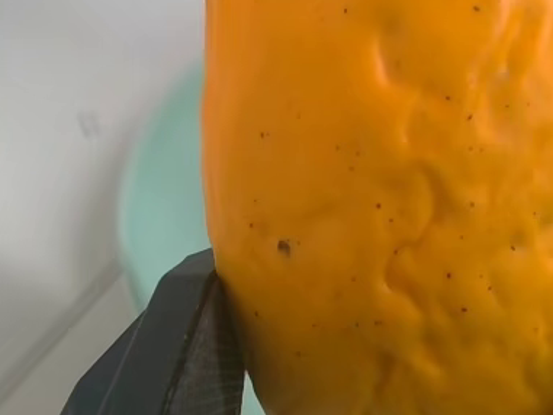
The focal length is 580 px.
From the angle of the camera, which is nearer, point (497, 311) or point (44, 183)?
point (497, 311)

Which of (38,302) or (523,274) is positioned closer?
(523,274)

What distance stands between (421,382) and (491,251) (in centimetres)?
1.7

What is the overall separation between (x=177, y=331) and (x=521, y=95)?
47mm

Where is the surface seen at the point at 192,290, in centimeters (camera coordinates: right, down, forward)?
(-1.1, 1.1, 7.6)

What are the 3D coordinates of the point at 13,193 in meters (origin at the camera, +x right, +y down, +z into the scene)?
(-0.092, -0.005, 0.214)

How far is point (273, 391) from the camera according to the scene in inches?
3.06

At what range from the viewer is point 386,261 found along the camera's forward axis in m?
0.061

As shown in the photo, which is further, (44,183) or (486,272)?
(44,183)

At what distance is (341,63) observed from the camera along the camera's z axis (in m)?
0.060

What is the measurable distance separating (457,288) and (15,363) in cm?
16.3

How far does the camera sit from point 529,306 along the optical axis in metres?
0.062

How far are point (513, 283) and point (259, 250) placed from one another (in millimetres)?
29

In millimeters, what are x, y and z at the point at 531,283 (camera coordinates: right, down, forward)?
(28, 9, 61)

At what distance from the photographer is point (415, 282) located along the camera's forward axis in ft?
0.200

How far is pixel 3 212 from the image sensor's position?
0.689ft

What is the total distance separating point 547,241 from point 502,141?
0.013 metres

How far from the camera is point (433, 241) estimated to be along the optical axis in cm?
6.0

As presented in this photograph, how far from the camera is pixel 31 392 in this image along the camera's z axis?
0.590ft

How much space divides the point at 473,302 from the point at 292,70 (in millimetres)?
32

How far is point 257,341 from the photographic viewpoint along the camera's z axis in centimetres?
7.6
